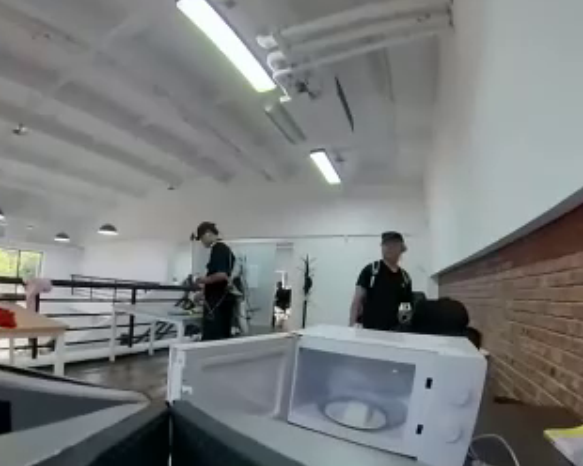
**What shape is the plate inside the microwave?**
Round and flat

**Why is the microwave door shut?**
It isn't shut; it's open.

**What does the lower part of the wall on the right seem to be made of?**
It seems to be made of reddish-brown bricks.

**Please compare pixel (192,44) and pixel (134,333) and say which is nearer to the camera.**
Pixel (192,44)

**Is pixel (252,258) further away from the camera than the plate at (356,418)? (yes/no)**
Yes

